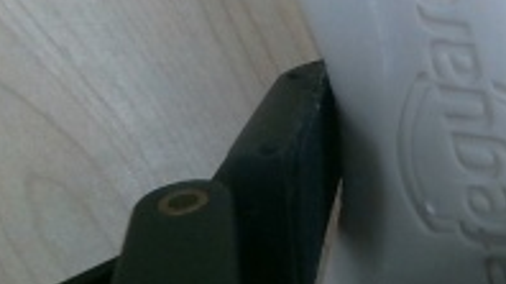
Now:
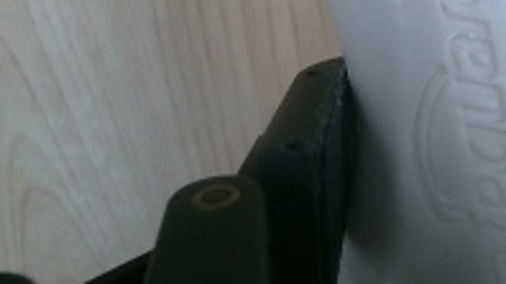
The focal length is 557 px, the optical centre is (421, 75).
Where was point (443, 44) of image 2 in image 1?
moved
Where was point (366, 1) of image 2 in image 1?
moved
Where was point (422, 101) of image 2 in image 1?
moved
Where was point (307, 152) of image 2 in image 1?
on the gripper
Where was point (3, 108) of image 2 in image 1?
out of view
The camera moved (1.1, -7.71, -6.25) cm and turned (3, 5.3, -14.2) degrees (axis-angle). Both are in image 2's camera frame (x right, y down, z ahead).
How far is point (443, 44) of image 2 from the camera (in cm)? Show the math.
Same point in image 1: it moved, so can't triangulate
Estimated depth ≈ 8.4 cm
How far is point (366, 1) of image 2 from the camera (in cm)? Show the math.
Same point in image 1: it moved, so can't triangulate
Estimated depth ≈ 8.6 cm
